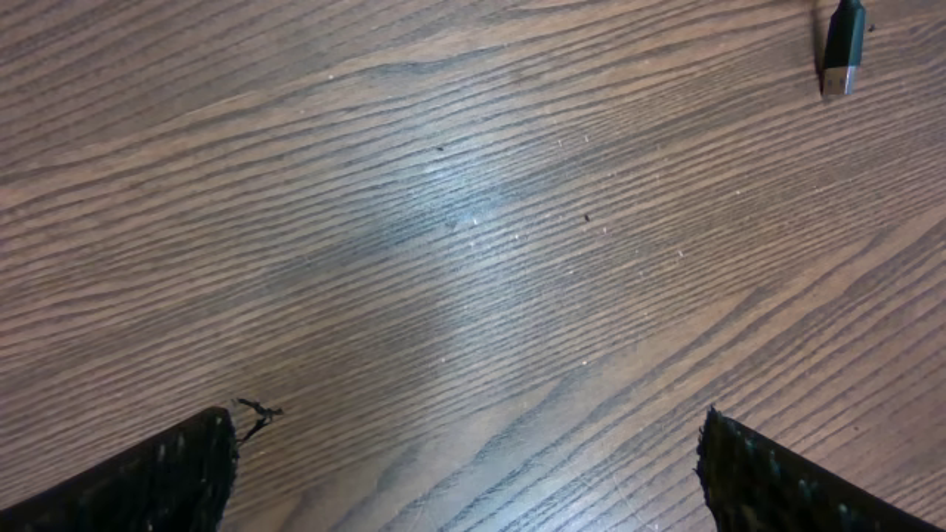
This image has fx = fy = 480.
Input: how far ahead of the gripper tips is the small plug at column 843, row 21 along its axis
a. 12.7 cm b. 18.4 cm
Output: b
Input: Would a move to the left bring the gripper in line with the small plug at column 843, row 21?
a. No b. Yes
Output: a
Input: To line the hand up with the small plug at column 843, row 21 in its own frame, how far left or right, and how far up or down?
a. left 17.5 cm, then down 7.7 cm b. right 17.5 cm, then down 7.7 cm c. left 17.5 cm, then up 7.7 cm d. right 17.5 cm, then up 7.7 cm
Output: d
